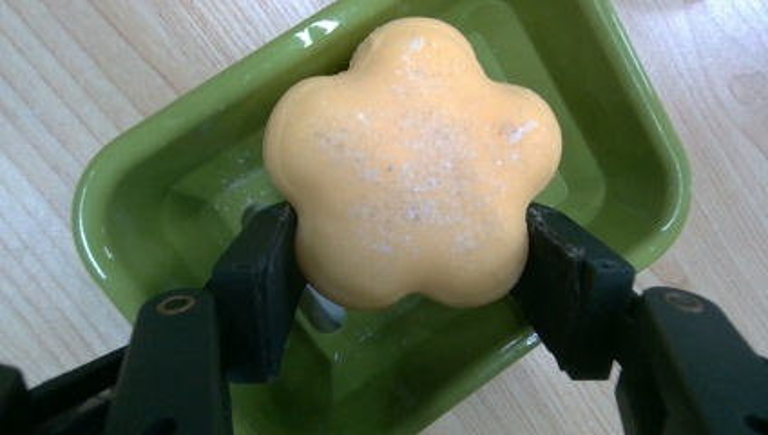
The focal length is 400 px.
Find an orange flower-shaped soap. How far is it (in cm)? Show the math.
Location: (412, 147)
Endpoints: (267, 165), (558, 160)
Apparent size = √((558 - 267)² + (165 - 160)²) = 291 px
Physical size ≈ 5.7 cm
Distance = focal length × physical size / apparent size = 400 × 5.7 / 291 = 7.8 cm
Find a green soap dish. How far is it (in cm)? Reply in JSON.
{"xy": [374, 376], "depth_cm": 10.8}
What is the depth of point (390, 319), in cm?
11.5
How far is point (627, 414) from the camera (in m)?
0.068
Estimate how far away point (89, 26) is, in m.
0.105
